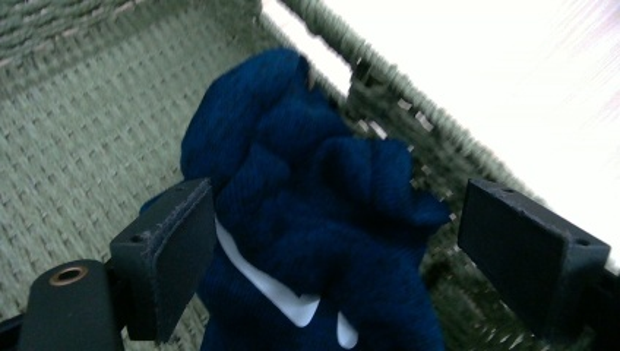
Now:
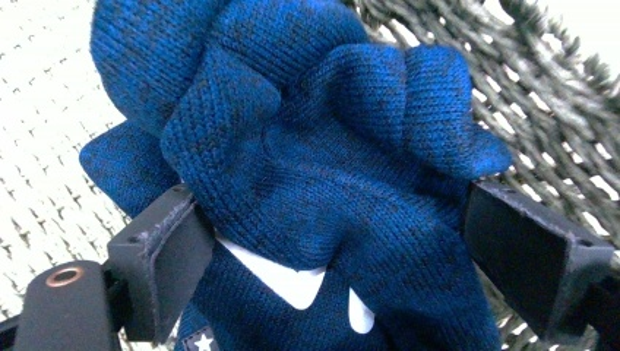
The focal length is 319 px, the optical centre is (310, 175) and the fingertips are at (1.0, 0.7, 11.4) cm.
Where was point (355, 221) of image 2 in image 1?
[340, 256]
